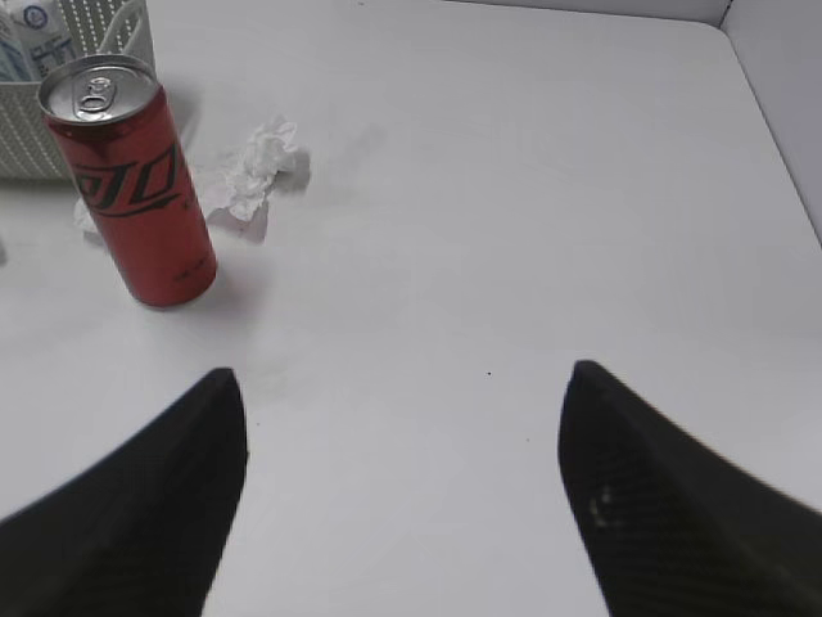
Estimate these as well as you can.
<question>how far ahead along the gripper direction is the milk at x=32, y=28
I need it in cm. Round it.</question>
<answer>roughly 34cm</answer>
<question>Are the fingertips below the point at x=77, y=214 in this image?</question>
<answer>yes</answer>
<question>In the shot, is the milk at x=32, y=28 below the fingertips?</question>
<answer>no</answer>
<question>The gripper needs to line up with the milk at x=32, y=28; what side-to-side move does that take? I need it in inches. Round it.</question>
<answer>9in left</answer>
